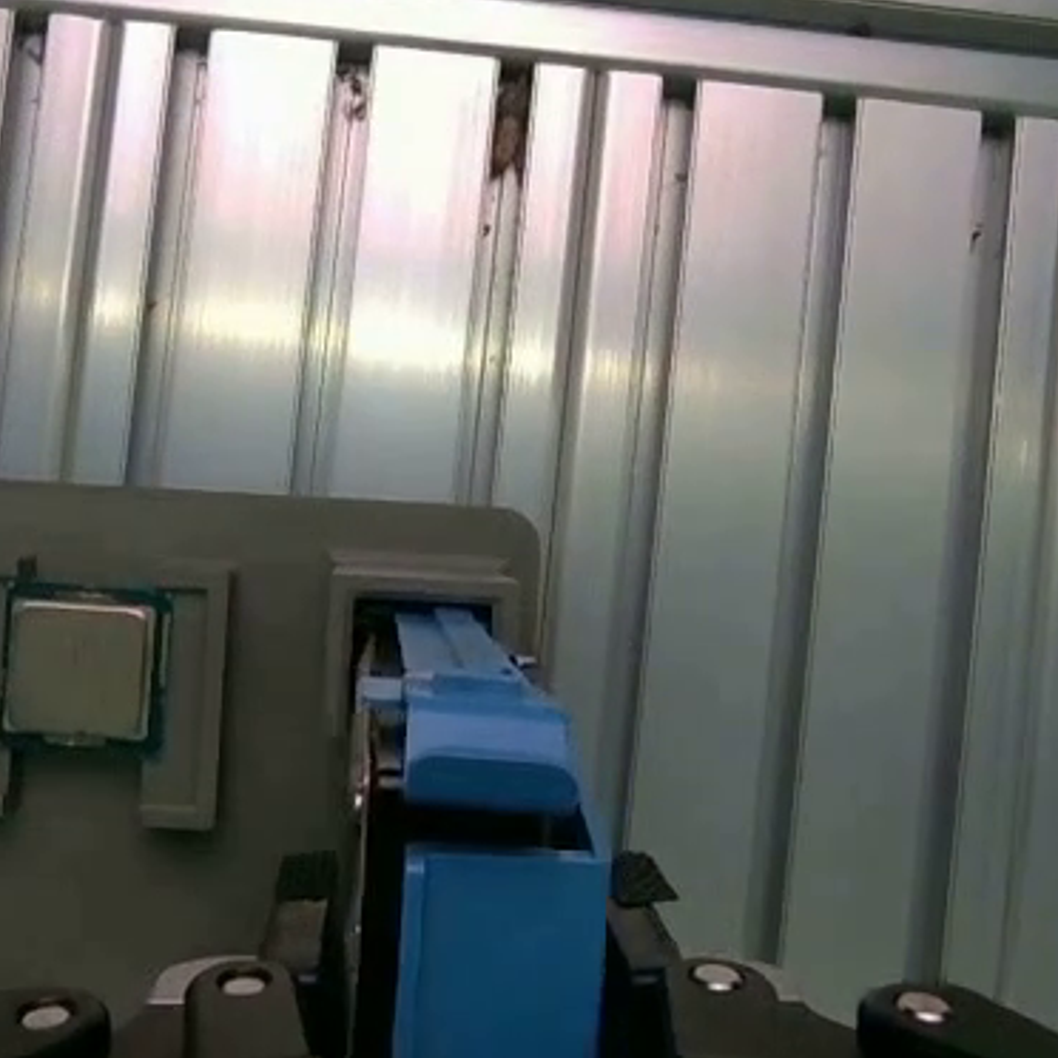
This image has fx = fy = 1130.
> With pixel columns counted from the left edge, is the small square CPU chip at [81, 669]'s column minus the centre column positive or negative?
Negative
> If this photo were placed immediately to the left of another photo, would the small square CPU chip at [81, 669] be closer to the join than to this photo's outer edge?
No
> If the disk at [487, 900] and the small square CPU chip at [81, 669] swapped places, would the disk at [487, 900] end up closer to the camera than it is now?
No
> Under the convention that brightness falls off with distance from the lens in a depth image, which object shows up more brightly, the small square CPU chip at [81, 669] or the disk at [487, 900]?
The disk
